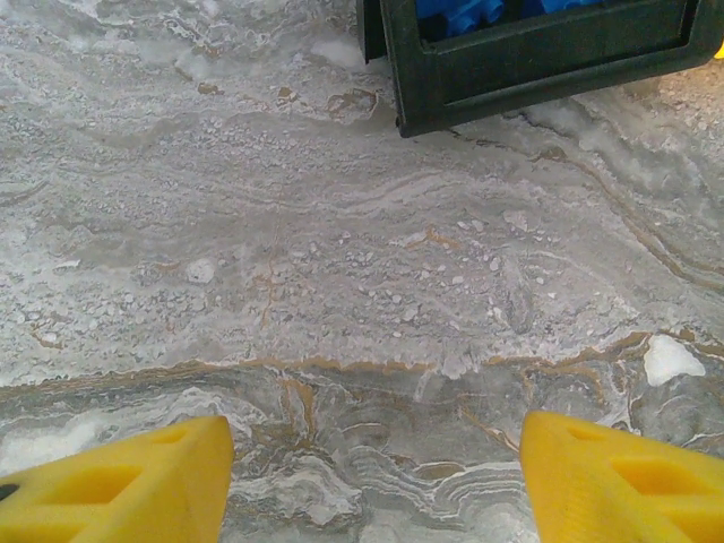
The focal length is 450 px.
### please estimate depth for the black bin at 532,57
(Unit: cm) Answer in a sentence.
It's 15.2cm away.

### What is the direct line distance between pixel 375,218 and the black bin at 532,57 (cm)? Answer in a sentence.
The distance is about 8.0cm.

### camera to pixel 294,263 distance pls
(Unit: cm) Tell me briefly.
About 17.4cm from the camera.

